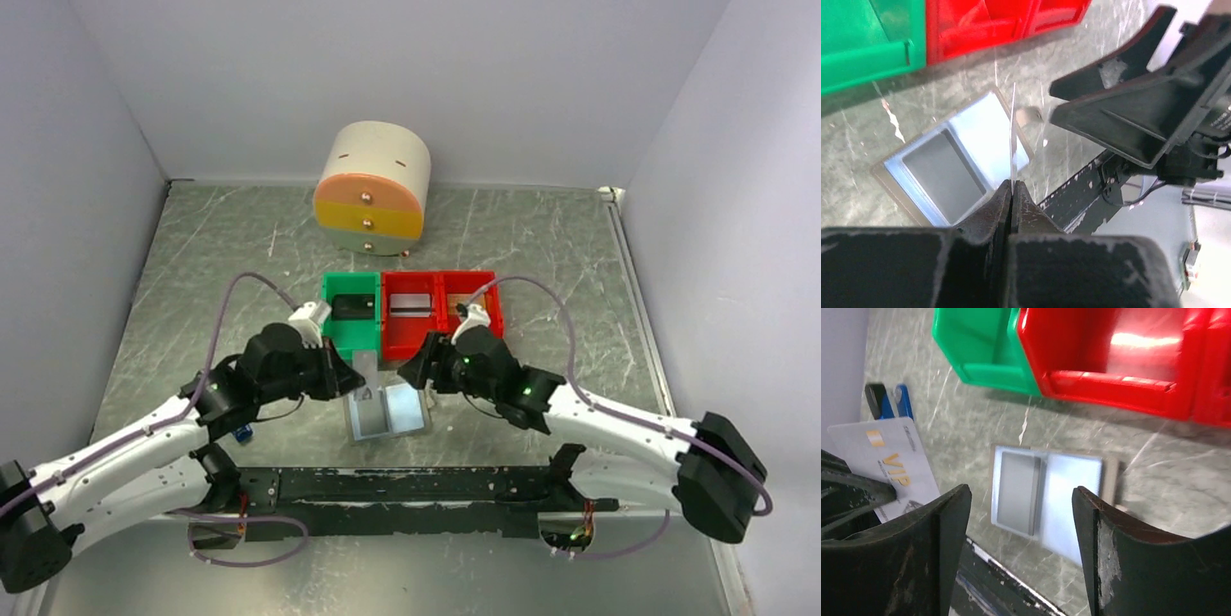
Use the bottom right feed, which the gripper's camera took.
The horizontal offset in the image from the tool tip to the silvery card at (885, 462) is 0.093 meters to the left.
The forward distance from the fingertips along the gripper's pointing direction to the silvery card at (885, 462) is 0.022 meters.
